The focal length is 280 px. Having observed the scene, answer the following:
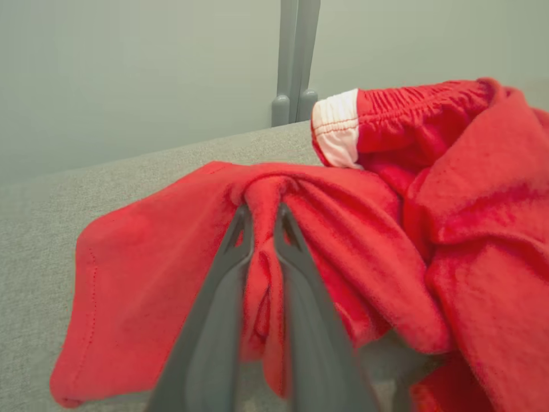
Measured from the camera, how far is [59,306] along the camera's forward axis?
0.16 m

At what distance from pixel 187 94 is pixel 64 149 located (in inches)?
10.28

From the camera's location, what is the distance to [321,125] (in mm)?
145

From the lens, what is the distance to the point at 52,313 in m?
0.16

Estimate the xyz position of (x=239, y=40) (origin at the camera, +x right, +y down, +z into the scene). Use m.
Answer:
(-0.059, -0.282, 0.461)

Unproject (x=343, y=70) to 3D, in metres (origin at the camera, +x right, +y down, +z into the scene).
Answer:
(0.141, -0.277, 0.570)

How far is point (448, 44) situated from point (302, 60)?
1.071 feet

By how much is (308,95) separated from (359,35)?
0.458 feet

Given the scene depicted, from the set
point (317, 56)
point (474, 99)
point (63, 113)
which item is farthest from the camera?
point (317, 56)

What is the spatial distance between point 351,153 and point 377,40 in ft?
1.71

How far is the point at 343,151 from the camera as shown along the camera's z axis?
0.14 metres

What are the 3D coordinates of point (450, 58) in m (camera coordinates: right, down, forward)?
(0.387, -0.324, 0.623)

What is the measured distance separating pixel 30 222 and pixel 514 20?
900 mm

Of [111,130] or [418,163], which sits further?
[111,130]

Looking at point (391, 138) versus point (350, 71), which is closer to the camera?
point (391, 138)

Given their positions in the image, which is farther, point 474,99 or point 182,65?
point 182,65

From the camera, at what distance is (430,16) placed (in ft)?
1.75

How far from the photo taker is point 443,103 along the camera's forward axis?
0.439 ft

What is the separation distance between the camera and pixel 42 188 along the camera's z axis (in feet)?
0.77

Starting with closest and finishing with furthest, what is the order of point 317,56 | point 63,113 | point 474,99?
point 474,99 < point 63,113 < point 317,56

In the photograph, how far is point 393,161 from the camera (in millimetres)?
146

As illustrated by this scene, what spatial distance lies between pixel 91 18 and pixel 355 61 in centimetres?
47.3

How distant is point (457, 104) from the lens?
0.14 metres
